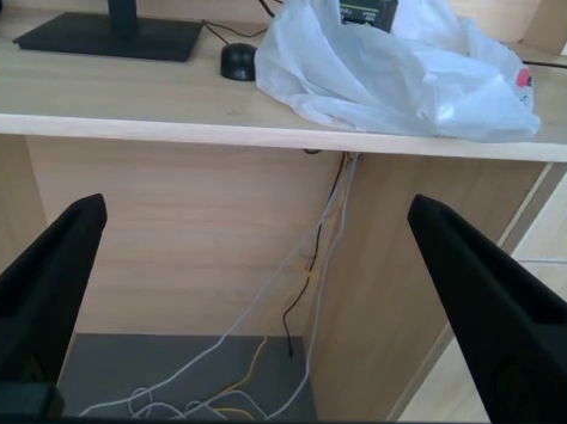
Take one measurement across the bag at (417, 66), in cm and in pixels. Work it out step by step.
Real span ≈ 30.7 cm
Opposite edges: (256, 53), (531, 76)
Span in pixels = √((531 - 256)² + (76 - 53)²) = 276 px
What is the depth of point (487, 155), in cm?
36.8
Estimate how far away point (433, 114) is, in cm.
28.2
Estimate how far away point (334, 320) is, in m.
0.980
